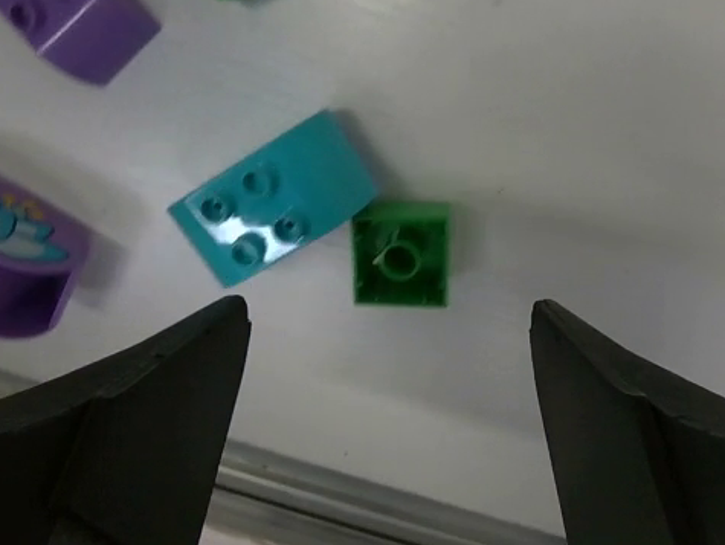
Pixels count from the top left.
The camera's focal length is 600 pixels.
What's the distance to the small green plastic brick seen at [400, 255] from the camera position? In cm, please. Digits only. 20.0
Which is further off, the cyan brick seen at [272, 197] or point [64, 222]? point [64, 222]
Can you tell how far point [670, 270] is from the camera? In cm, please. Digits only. 20.1
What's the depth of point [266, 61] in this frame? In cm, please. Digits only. 19.9
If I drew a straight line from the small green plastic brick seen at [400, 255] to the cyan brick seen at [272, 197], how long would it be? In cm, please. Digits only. 4.8
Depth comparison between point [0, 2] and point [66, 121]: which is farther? point [66, 121]
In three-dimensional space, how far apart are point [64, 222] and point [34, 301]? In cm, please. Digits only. 3.2
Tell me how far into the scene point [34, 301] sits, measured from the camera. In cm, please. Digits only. 21.9
